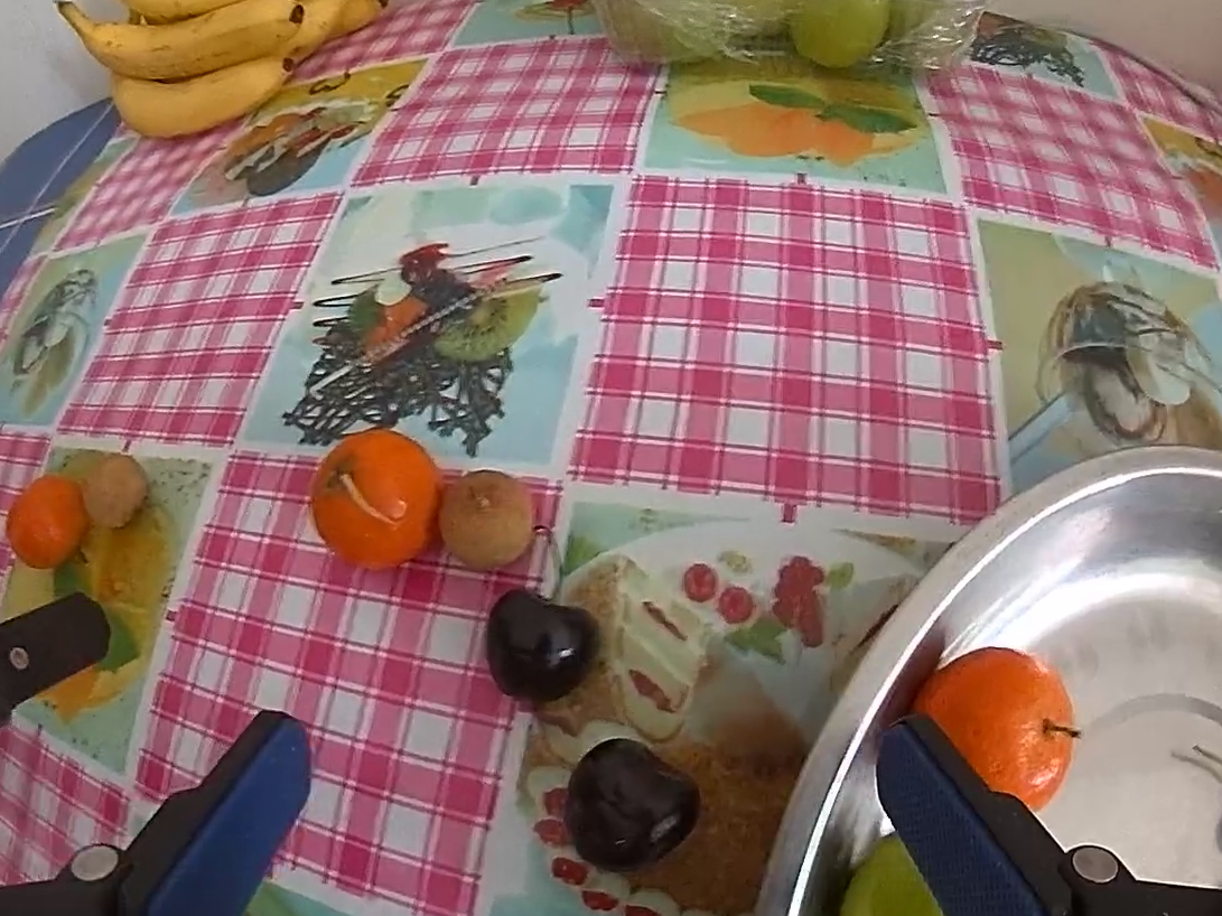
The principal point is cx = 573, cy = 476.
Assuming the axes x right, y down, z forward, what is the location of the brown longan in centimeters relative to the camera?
[-2.5, 0.1, 16.9]

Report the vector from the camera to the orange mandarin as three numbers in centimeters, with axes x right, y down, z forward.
[-5.4, -0.4, 16.6]

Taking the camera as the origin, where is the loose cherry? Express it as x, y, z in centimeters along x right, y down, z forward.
[0.9, 6.1, 13.6]

